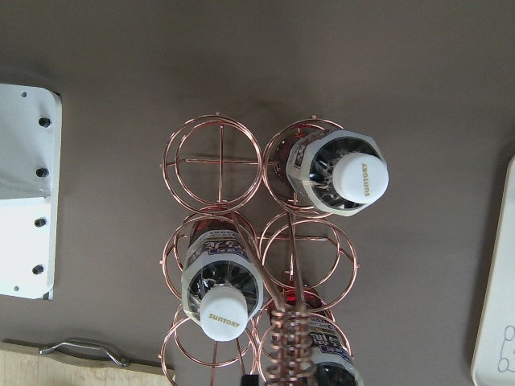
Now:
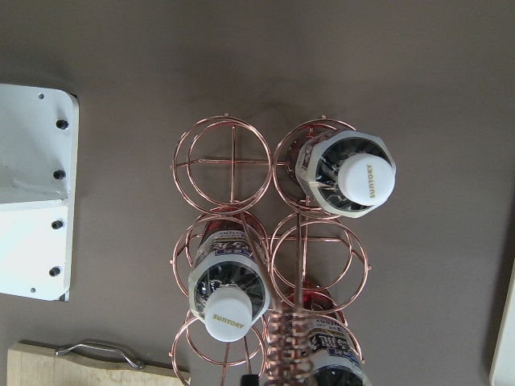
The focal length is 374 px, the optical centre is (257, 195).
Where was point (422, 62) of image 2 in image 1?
[411, 63]
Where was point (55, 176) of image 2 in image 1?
[38, 174]
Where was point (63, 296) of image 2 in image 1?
[46, 294]
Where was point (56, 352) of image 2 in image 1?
[40, 351]
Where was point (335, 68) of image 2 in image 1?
[325, 68]
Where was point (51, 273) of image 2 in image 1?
[35, 271]
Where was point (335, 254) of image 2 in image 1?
[322, 253]
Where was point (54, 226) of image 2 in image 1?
[37, 224]
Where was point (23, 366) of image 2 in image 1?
[7, 365]
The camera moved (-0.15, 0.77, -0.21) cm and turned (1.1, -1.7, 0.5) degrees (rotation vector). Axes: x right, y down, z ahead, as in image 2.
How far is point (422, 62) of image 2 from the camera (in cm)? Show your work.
Same point in image 1: (411, 63)
Lens distortion: small
With the camera's turn undone = (411, 63) rotated by (-1.1, 1.7, -0.5) degrees = (422, 68)
Parallax in y = 68 - 62 = 6 px, too small to triangulate
Depth by eye ≈ 40.9 cm
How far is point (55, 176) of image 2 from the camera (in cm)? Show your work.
Same point in image 1: (38, 174)
Lens distortion: small
With the camera's turn undone = (38, 174) rotated by (-1.1, 1.7, -0.5) degrees = (53, 183)
Parallax in y = 183 - 176 = 7 px, too small to triangulate
Depth by eye ≈ 44.1 cm
